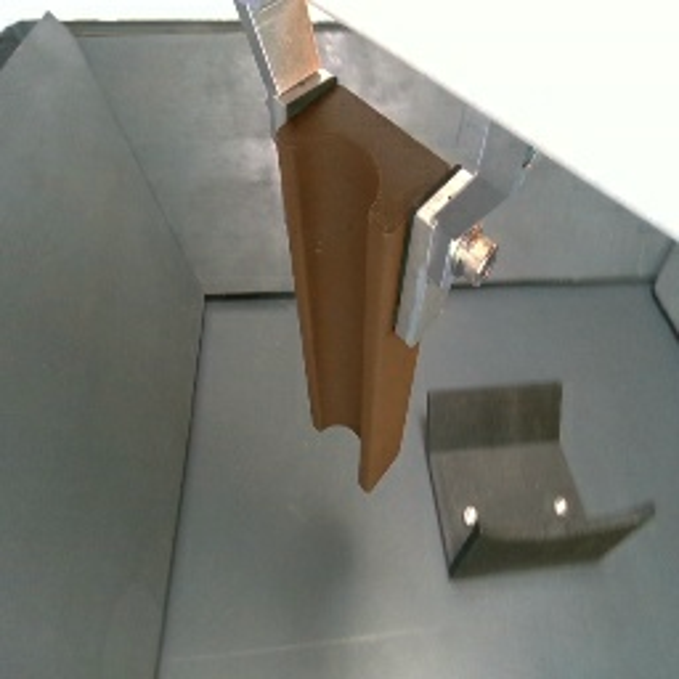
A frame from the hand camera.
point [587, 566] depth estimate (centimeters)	31.9
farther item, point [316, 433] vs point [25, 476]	point [316, 433]
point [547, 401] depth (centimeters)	35.6
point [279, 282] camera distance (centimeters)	43.3
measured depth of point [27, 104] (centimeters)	33.4
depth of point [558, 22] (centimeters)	6.3
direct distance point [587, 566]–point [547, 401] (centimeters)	10.0
